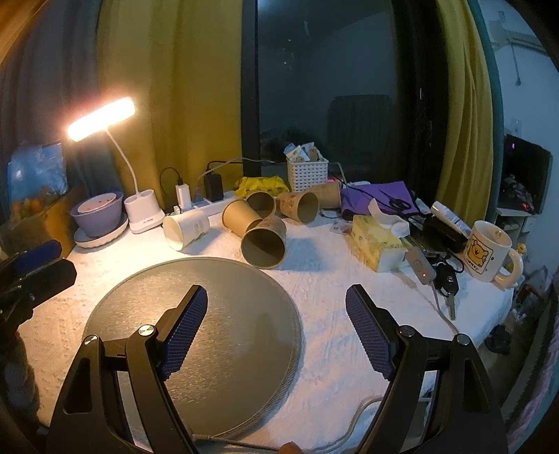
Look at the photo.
- the spot at pixel (x=278, y=131)-the spot at pixel (x=175, y=391) closer to camera: the spot at pixel (x=175, y=391)
- the spot at pixel (x=341, y=311) camera range: 260 mm
- camera depth of the spot at pixel (x=441, y=131): 692 mm
- distant one of the spot at pixel (x=173, y=365), the spot at pixel (x=257, y=305): the spot at pixel (x=257, y=305)
- estimated depth of the spot at pixel (x=285, y=49): 541 mm
- straight-line distance the spot at pixel (x=175, y=391) to the spot at pixel (x=257, y=305): 158 mm
